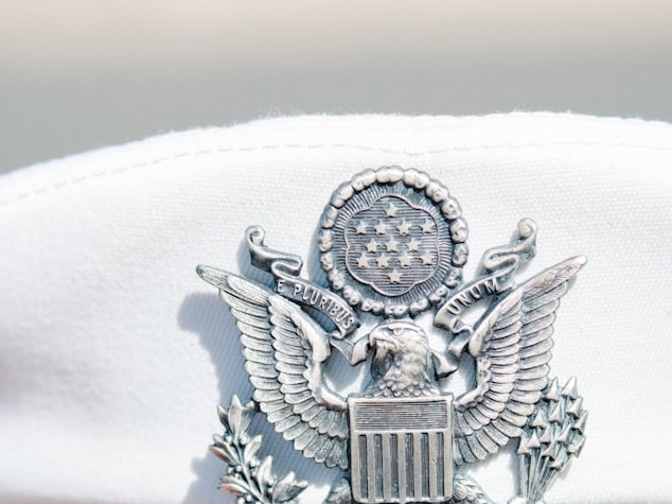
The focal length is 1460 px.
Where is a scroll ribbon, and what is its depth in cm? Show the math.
Location: (489, 281)
Edges: (442, 327), (535, 227)
Size in the image = sqrt((535 - 442)^2 + (327 - 227)^2) = 137 px
True size ≈ 2.0 cm
Distance from the camera = focal length * true size / size in the image = 1460 * 2.0 / 137 = 21.3 cm
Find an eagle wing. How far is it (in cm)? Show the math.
Location: (509, 362)
Edges: (466, 462), (570, 258)
Size in the image = sqrt((570 - 466)^2 + (462 - 258)^2) = 229 px
True size ≈ 3.3 cm
Distance from the camera = focal length * true size / size in the image = 1460 * 3.3 / 229 = 21.0 cm
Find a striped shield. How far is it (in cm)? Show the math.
Location: (401, 449)
Edges: (398, 398), (404, 503)
Size in the image = sqrt((404 - 398)^2 + (503 - 398)^2) = 105 px
True size ≈ 1.5 cm
Distance from the camera = focal length * true size / size in the image = 1460 * 1.5 / 105 = 20.9 cm
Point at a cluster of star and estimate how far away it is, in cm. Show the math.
Location: (393, 244)
Edges: (355, 232), (435, 253)
Size in the image = sqrt((435 - 355)^2 + (253 - 232)^2) = 83 px
True size ≈ 1.2 cm
Distance from the camera = focal length * true size / size in the image = 1460 * 1.2 / 83 = 21.1 cm
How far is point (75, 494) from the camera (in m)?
0.226
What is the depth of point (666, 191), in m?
0.214
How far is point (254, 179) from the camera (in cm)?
21.3
